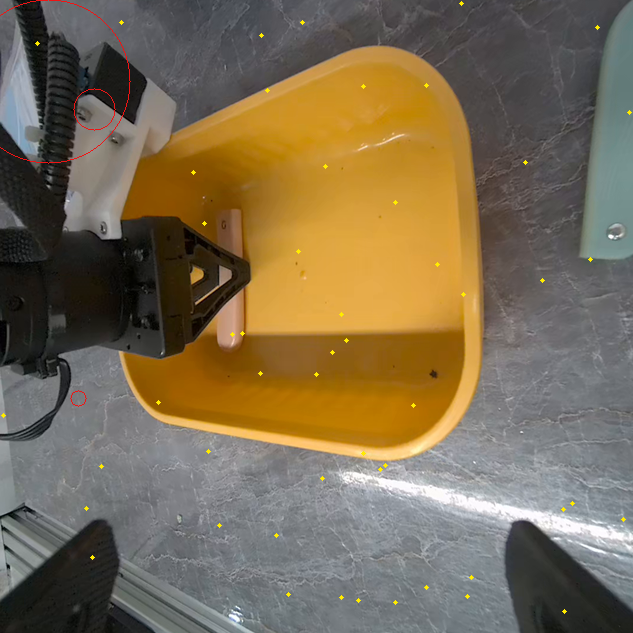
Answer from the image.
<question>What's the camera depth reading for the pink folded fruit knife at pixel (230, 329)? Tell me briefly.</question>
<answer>Approximately 29.8 cm.</answer>
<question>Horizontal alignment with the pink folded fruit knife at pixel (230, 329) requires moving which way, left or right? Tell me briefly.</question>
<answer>Going by the photo, left.</answer>
